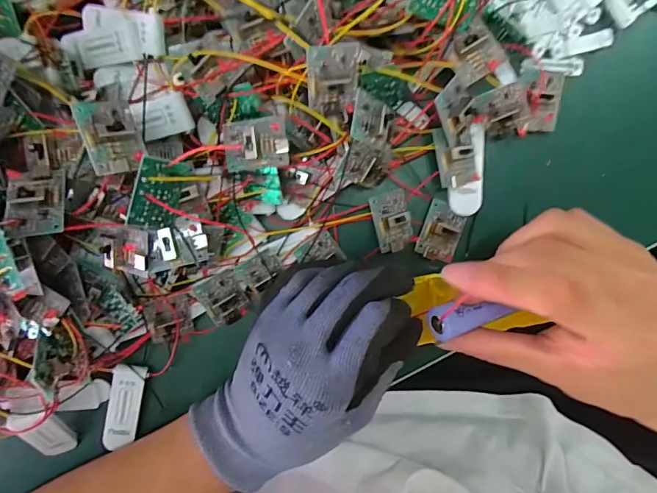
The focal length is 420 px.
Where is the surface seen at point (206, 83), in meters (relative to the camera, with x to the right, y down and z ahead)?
(-0.062, -0.083, 0.214)

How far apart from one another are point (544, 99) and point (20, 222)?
285mm

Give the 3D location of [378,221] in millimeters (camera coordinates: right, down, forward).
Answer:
(30, -16, 257)

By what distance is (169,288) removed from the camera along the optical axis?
25.9 centimetres

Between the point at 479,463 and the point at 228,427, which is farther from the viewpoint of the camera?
the point at 479,463

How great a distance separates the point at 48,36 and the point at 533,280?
282 mm

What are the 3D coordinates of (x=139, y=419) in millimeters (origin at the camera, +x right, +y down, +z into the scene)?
(-125, 115, 278)

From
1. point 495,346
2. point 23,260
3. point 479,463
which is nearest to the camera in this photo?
point 23,260

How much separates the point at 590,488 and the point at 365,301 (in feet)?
1.00

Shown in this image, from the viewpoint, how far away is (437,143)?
0.25 meters

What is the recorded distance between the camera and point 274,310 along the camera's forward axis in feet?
0.74

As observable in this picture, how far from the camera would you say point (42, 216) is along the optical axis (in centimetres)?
19.5

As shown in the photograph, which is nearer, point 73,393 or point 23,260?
point 23,260

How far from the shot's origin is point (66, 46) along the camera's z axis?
232mm

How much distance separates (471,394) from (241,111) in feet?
1.20

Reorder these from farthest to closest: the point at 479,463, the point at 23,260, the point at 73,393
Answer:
the point at 479,463 > the point at 73,393 > the point at 23,260

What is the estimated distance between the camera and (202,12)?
22.4cm

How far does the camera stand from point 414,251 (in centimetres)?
26.7

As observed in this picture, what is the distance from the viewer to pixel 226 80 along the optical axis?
0.21m

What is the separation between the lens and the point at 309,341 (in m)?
0.20

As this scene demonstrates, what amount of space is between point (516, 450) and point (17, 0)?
47.8 cm

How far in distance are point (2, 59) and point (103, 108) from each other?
7.5 cm

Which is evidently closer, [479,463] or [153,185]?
[153,185]
